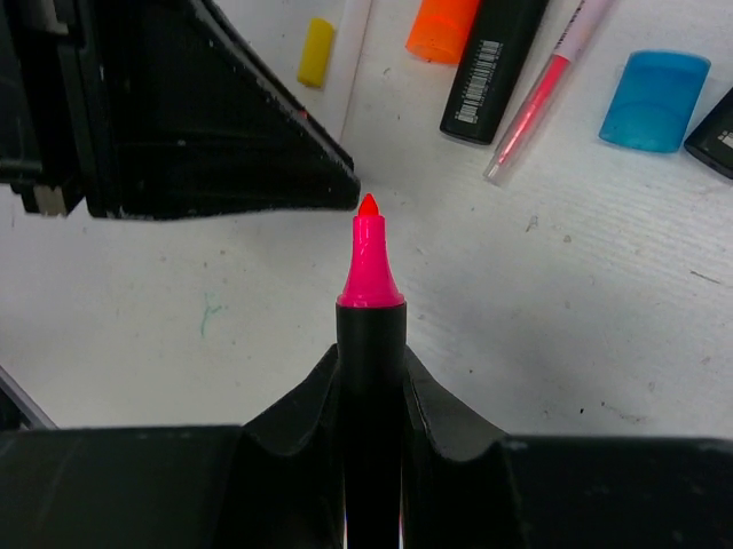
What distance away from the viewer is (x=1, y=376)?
36.5 centimetres

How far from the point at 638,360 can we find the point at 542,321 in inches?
1.46

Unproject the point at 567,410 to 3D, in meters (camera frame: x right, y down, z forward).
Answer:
(0.077, 0.051, 0.179)

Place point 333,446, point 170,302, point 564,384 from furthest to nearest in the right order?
point 170,302
point 564,384
point 333,446

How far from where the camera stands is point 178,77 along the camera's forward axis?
133mm

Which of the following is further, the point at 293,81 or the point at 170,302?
the point at 170,302

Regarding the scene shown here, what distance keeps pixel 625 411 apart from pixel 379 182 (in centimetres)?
14.2

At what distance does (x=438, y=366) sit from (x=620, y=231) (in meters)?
0.093

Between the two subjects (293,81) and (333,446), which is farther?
(293,81)

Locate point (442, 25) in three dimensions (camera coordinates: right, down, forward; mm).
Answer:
(28, -109, 190)

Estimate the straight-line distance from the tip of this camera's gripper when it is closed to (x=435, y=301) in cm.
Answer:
6.2

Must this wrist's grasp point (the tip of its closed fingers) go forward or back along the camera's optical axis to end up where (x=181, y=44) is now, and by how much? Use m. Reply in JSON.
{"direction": "back", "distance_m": 0.021}

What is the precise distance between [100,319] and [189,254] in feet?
0.324

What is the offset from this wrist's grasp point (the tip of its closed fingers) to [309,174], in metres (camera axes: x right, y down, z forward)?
(-0.022, -0.056, 0.012)

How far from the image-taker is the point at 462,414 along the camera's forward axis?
0.291 ft

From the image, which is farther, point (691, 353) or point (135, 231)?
point (135, 231)

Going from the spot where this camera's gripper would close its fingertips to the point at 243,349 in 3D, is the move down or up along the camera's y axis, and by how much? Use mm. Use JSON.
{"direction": "down", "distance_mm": 20}

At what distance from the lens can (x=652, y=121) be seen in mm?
156

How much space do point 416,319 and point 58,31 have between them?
15.9cm

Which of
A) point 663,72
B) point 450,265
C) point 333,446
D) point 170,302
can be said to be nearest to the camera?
point 333,446

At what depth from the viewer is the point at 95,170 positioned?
0.129 metres

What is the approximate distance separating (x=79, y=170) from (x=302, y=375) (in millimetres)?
142

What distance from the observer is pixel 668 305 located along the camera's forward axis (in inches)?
6.45

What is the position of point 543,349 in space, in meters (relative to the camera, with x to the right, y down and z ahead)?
(0.068, 0.028, 0.183)

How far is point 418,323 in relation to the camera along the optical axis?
0.680ft

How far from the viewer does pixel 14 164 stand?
0.118 m

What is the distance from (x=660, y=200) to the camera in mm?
165
